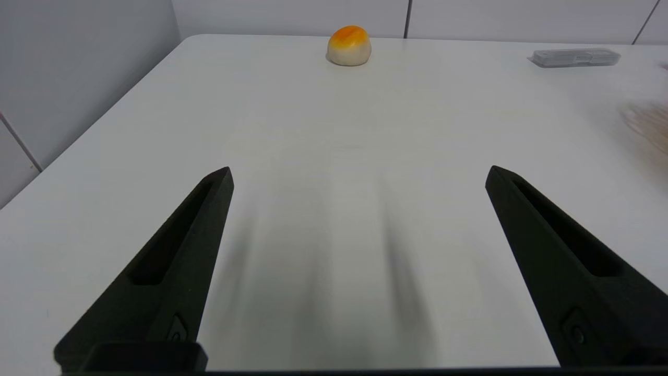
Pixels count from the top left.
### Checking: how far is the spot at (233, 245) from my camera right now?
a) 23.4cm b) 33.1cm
a

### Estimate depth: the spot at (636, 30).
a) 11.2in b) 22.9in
b

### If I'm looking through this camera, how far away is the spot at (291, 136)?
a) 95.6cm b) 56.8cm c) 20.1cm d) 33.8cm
d

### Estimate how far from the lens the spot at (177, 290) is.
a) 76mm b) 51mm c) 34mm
a

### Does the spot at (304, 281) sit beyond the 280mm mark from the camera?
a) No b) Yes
a

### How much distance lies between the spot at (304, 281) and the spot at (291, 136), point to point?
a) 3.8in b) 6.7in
b

